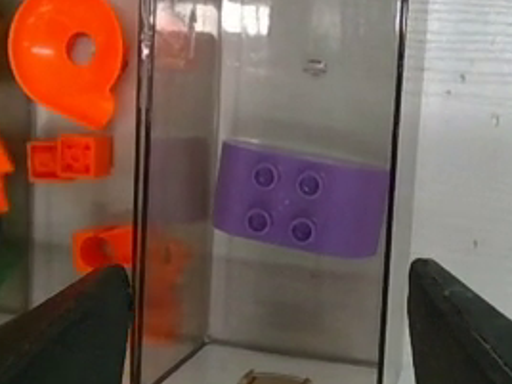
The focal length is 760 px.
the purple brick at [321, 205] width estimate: 3.2 centimetres.
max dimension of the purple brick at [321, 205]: 6.0 centimetres.
